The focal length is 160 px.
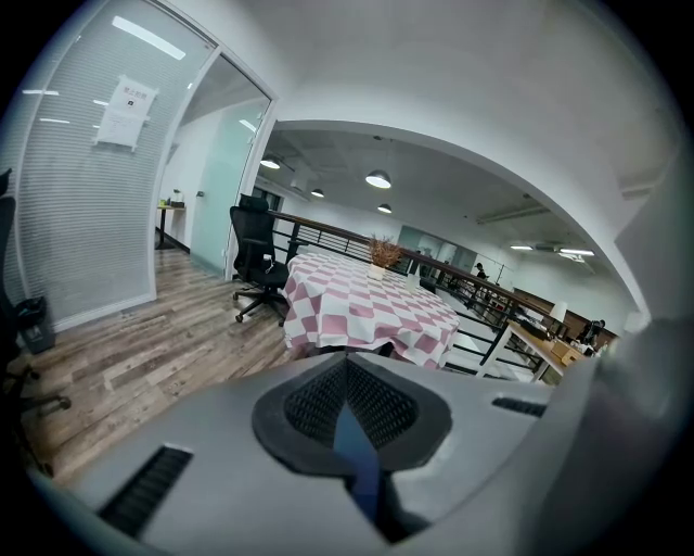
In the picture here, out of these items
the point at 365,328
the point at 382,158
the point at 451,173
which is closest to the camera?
the point at 365,328

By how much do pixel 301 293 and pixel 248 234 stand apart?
3.891ft

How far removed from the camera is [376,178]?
2.829 meters

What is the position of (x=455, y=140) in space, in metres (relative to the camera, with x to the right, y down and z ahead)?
(1.070, -1.306, 1.138)

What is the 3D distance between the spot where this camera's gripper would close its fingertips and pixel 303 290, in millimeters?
544

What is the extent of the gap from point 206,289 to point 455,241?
6753 millimetres

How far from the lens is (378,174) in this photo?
9.122ft

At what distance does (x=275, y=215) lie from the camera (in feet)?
5.797

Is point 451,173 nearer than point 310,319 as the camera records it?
No

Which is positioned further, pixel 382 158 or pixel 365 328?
pixel 382 158

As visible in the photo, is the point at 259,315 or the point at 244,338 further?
the point at 259,315

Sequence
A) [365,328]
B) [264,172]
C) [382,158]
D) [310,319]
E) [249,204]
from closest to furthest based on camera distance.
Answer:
[365,328] < [310,319] < [249,204] < [382,158] < [264,172]

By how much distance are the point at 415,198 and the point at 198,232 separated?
6026mm

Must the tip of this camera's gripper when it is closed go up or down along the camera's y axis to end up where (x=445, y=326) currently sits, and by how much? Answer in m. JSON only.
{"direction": "down", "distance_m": 0.153}

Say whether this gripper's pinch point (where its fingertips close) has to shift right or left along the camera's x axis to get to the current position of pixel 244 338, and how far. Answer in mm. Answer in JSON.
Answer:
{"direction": "left", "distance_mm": 810}

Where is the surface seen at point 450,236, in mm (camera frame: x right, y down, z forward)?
(3738, -1392, 5179)

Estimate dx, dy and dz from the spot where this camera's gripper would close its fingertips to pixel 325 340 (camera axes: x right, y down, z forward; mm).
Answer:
(-73, 160, 403)

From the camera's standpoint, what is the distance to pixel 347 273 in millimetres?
922

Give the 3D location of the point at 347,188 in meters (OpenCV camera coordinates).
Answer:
(0.072, -3.218, 5.651)

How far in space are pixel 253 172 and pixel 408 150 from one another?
3422 mm

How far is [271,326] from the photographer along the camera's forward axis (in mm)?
1389

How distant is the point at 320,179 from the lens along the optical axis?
227.50 inches

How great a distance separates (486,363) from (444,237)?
5079 mm

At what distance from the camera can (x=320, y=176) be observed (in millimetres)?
5737

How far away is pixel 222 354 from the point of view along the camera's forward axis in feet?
2.985

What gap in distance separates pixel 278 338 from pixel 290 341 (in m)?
0.740

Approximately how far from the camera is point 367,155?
390.5 centimetres
